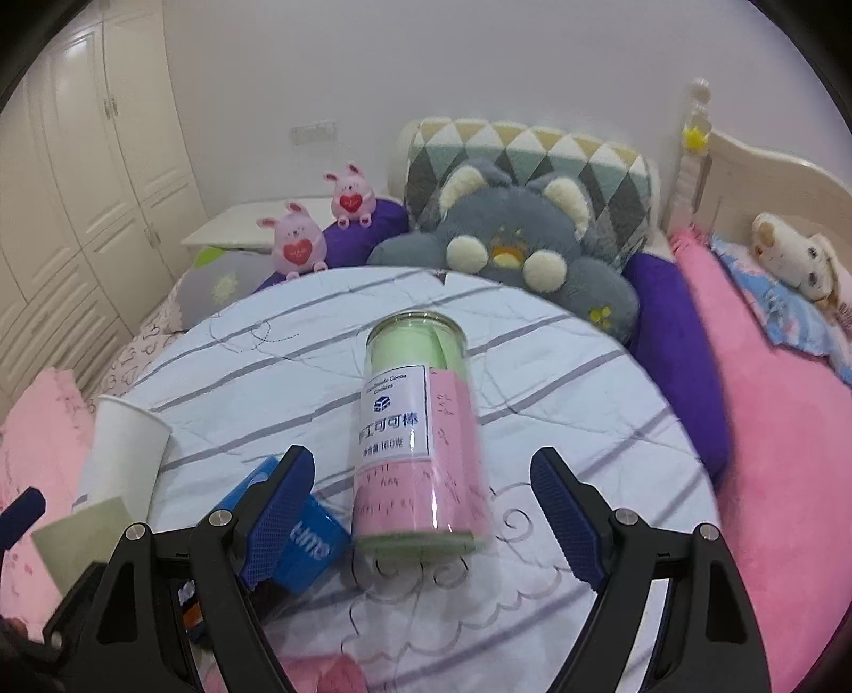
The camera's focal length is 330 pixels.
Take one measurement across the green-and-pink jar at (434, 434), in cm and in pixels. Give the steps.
Real size ≈ 5.8 cm
Opposite edges: (356, 440), (477, 432)
Size in the image = √((477 − 356)² + (440 − 432)²) = 121 px
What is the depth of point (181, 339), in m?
0.292
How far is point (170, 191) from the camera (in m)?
1.186
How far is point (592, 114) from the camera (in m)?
0.612
